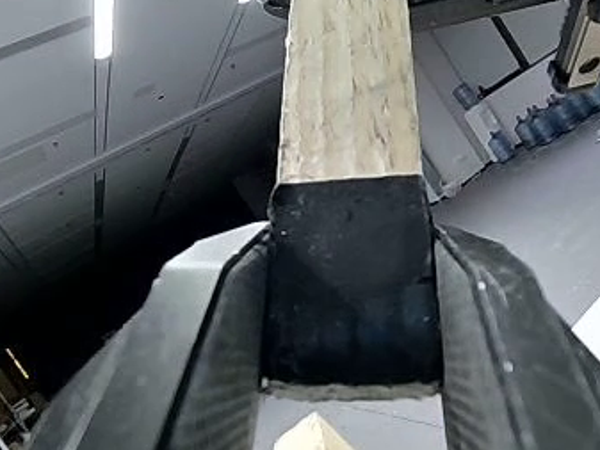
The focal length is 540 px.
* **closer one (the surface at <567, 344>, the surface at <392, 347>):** surface at <567, 344>
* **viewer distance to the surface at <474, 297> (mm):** 66
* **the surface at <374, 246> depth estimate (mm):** 91
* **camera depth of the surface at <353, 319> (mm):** 86
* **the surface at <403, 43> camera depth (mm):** 113
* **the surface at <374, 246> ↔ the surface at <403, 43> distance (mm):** 49
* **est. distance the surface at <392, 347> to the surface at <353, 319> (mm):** 8
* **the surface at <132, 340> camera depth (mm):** 64
